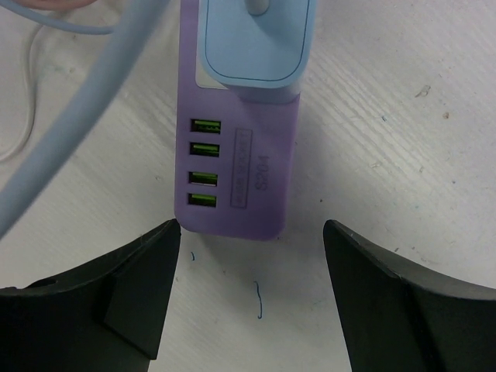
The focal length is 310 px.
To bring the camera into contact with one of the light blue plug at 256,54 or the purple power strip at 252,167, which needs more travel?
the purple power strip
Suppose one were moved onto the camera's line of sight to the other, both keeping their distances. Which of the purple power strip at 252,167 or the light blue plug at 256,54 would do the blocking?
the light blue plug
